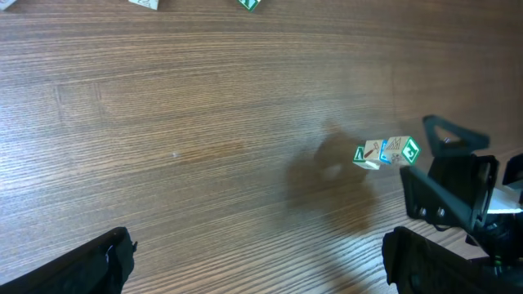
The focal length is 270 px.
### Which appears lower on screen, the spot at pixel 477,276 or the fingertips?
the spot at pixel 477,276

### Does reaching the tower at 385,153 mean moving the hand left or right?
right

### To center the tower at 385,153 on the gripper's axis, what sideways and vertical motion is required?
right 6.6 inches, down 3.7 inches

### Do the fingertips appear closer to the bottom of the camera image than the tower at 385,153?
yep

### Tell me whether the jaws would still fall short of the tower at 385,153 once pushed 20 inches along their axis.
nope

